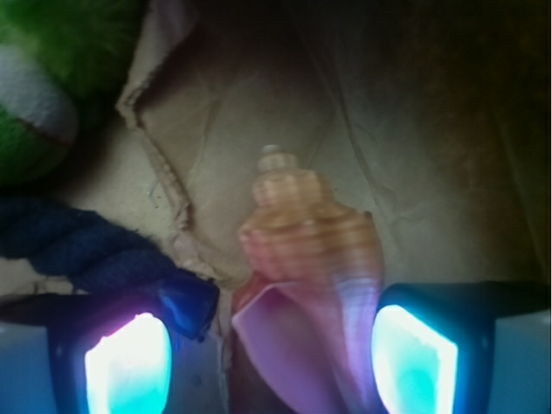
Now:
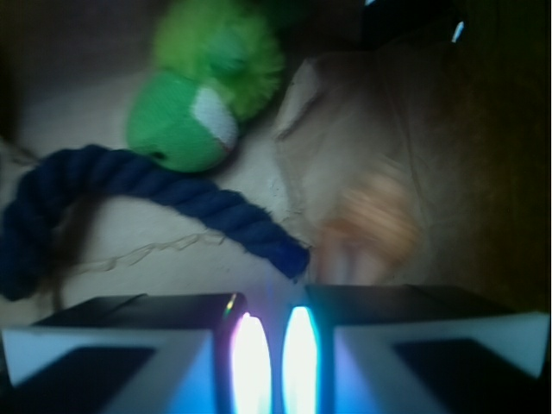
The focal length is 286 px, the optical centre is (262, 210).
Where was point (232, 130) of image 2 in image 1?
[51, 106]
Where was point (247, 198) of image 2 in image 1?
[109, 217]
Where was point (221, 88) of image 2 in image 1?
[16, 31]
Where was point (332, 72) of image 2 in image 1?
[225, 24]
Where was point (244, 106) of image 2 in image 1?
[65, 63]
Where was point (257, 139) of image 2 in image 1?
[127, 127]
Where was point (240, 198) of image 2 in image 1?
[93, 216]
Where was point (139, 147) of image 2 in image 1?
out of view
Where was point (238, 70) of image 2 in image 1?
out of view
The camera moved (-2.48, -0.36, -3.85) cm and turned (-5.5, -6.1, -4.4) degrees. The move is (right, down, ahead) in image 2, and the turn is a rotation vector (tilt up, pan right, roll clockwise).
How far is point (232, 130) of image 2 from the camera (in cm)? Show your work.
Match in image 1: (51, 106)
Lens distortion: too large to triangulate
Depth ≈ 9.4 cm
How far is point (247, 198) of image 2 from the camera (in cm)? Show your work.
Match in image 1: (109, 217)
Lens distortion: small
Corrected for the turn = (109, 217) rotated by (5.5, 6.1, 4.4) degrees = (147, 180)
Parallax in x = 147 − 247 = -100 px
Pixels from centre = 147 − 262 = -115 px
Depth = (focal length × move right − pixels from centre × move ahead) / parallax = (286 × (-2.48) − (-115) × (-3.85)) / (-100) = (-709.28 − 442.75) / (-100) = -1152.03 / (-100) = 11.5 cm
